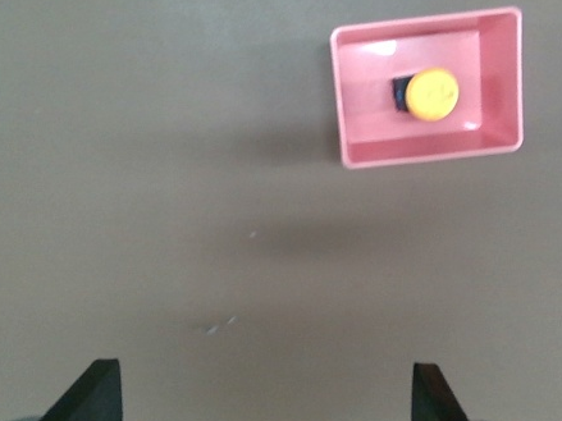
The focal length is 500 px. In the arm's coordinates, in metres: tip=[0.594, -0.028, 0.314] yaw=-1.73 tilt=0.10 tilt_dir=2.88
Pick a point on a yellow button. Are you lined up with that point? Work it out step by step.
Yellow button: pixel (433, 91)
Going straight down, the gripper lands at: (292, 187)
Offset right in the image ≈ 0.109 m
Offset up in the image ≈ 0.089 m
Image right, in the arm's axes = (cos(yaw), sin(yaw)) = (cos(-1.73), sin(-1.73)) = (-0.159, -0.987)
Image up, in the arm's axes = (-sin(yaw), cos(yaw)) = (0.987, -0.159)
Move = offset right × image right + offset up × image up = 0.109 × (-0.159, -0.987) + 0.089 × (0.987, -0.159) = (0.071, -0.122) m
Target = tip + move = (0.594, -0.028) + (0.071, -0.122) = (0.665, -0.150) m
Distance to move = √(0.071² + (-0.122)²) = 0.141 m
Lined up (within 0.02 m)? 0.141 ≥ 0.02, so no
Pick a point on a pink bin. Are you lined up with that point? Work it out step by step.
Pink bin: pixel (475, 45)
Going straight down, the gripper lands at: (292, 187)
Offset right in the image ≈ 0.166 m
Offset up in the image ≈ 0.129 m
Image right, in the arm's axes = (cos(yaw), sin(yaw)) = (cos(-1.73), sin(-1.73)) = (-0.159, -0.987)
Image up, in the arm's axes = (-sin(yaw), cos(yaw)) = (0.987, -0.159)
Move = offset right × image right + offset up × image up = 0.166 × (-0.159, -0.987) + 0.129 × (0.987, -0.159) = (0.101, -0.184) m
Target = tip + move = (0.594, -0.028) + (0.101, -0.184) = (0.695, -0.212) m
Distance to move = √(0.101² + (-0.184)²) = 0.210 m
Lined up (within 0.02 m)? 0.210 ≥ 0.02, so no
